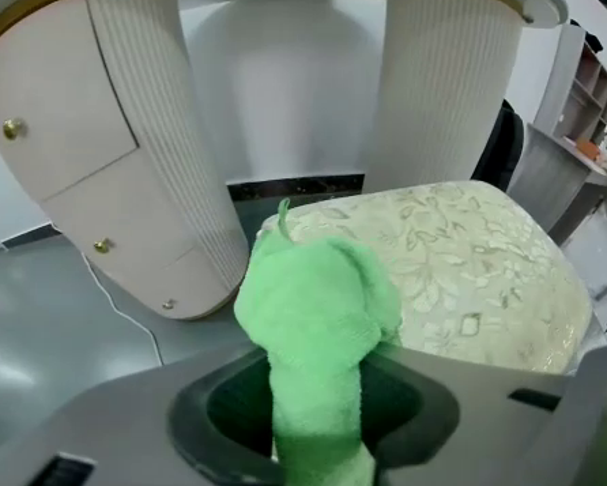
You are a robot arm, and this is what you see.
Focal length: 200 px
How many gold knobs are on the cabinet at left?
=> Three knobs
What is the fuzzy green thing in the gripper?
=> It is a green cloth or towel.
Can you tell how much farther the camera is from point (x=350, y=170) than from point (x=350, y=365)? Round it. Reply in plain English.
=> Looks like 73 cm.
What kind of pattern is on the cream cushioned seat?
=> Floral
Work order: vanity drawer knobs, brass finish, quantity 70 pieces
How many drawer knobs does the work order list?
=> 70 pieces
